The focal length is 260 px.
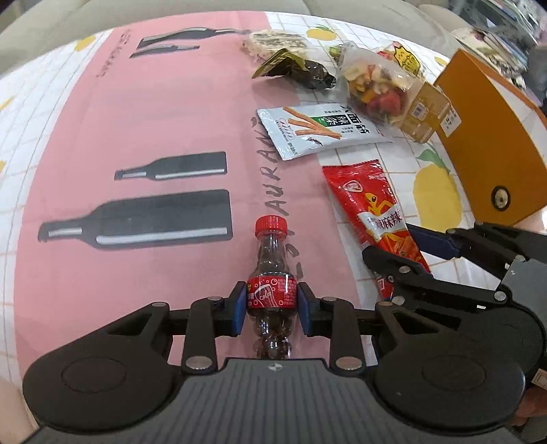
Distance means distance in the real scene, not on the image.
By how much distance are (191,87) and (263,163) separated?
5.04 inches

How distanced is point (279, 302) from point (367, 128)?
194 mm

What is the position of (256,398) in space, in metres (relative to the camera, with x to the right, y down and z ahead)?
(-0.004, 0.039, 0.048)

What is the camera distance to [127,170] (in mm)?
185

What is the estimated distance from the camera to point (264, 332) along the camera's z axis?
0.13 meters

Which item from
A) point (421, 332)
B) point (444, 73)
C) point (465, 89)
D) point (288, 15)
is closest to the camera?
point (421, 332)

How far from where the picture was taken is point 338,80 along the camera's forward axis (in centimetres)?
23.6

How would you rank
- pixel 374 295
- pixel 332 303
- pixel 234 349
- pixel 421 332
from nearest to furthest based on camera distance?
pixel 421 332
pixel 332 303
pixel 234 349
pixel 374 295

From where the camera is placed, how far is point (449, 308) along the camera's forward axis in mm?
96

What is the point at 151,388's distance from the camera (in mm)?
47

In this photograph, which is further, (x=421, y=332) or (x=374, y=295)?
(x=374, y=295)

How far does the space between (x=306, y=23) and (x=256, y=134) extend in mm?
318

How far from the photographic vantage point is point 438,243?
0.503 feet

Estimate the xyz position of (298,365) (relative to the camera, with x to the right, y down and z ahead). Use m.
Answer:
(0.006, 0.036, 0.060)

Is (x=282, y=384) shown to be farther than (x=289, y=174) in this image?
No

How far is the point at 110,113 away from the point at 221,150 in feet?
0.46

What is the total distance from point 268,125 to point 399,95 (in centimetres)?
13.5

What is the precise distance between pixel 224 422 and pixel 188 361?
24 mm

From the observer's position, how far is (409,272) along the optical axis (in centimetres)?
13.1

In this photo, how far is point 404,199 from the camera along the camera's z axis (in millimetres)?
215

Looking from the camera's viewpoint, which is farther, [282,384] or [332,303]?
[332,303]

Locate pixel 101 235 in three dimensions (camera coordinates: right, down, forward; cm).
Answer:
(-13.2, 0.6, 16.1)

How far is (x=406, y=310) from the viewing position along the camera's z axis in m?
0.09
